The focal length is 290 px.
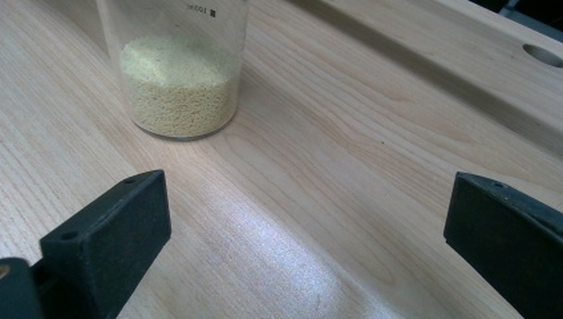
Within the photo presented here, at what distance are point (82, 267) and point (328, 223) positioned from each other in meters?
0.096

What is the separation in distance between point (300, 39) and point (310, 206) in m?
0.157

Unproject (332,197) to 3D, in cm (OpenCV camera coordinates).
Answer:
(2.5, 1.8, 13.9)

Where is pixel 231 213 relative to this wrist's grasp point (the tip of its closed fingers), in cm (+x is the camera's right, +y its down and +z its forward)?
(-3.0, 1.6, 1.0)

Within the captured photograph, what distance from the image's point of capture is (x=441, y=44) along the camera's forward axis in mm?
288

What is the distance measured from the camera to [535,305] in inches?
2.51

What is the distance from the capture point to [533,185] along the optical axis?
0.579 feet

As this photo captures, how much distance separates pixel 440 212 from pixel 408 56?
0.163 metres

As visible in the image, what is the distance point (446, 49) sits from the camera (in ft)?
0.926

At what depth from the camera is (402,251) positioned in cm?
12.8

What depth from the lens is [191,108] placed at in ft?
0.421

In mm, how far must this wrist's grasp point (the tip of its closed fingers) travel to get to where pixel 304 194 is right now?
27

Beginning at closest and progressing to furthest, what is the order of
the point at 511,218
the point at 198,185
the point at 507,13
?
1. the point at 511,218
2. the point at 198,185
3. the point at 507,13

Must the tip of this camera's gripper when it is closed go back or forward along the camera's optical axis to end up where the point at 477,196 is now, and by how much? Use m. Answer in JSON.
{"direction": "back", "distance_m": 0.034}

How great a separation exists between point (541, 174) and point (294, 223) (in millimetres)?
173

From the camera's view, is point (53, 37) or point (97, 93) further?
point (53, 37)

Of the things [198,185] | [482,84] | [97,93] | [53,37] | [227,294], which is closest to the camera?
[227,294]

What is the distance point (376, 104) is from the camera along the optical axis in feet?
0.646

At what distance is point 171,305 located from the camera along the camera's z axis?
0.316ft

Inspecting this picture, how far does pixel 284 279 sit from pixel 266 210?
30 millimetres

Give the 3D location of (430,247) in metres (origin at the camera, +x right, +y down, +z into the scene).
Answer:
(0.069, 0.041, 0.132)

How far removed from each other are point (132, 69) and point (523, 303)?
0.475ft

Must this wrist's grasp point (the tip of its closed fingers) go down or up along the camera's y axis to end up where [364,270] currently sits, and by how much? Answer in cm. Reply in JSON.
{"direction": "down", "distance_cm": 3.9}

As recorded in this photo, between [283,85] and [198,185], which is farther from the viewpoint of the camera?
[283,85]

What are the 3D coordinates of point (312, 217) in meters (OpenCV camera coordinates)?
(0.014, 0.026, 0.130)

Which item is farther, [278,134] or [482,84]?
[482,84]

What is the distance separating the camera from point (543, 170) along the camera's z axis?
188 mm
